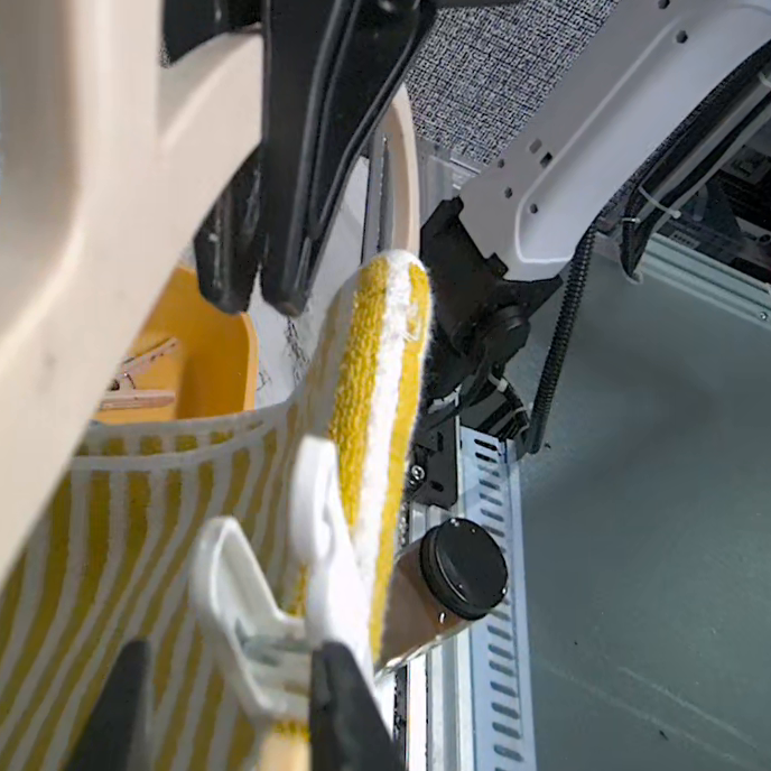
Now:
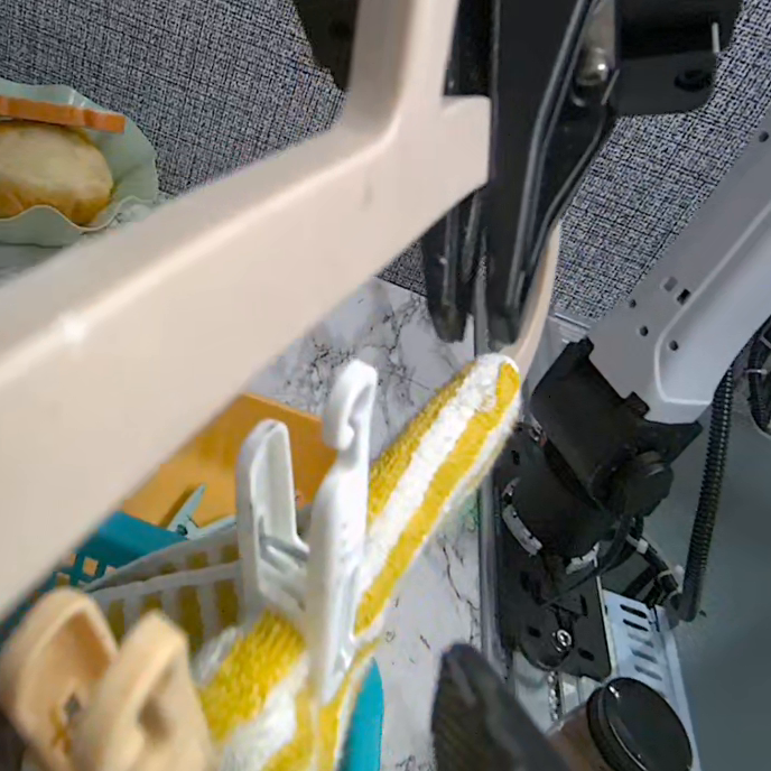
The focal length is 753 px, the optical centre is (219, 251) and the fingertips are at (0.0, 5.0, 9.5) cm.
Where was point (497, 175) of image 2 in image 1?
[272, 134]
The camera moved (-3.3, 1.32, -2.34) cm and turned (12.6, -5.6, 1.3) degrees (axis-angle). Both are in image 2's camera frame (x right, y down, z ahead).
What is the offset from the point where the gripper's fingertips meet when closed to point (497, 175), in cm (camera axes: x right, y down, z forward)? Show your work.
Match in image 1: (272, 134)
Lens distortion: small
Corrected for the turn = (272, 134) rotated by (-12.6, 5.6, -1.3) degrees = (345, 298)
Shift in x = 345 - 497 = -152 px
Pixels from centre = 345 - 219 = 126 px
Depth = (focal length · move right - pixels from centre · move ahead) / shift = (753 · (-3.3) - 126 · (-2.34)) / (-152) = (-2484.9 - (-294.84)) / (-152) = -2190.06 / (-152) = 14.4 cm
Right of the camera = (x - centre x) · depth / focal length = (497 - 219) · 14.4 / 753 = 5.3 cm
Down from the camera = (y - centre y) · depth / focal length = (175 - 251) · 14.4 / 753 = -1.5 cm
From the fingertips = (right, down, depth) - fingertips = (5.3, -1.5, 14.4) - (0.0, 5.0, 9.5) = (5.3, -6.5, 4.9) cm
Between the fingers? no
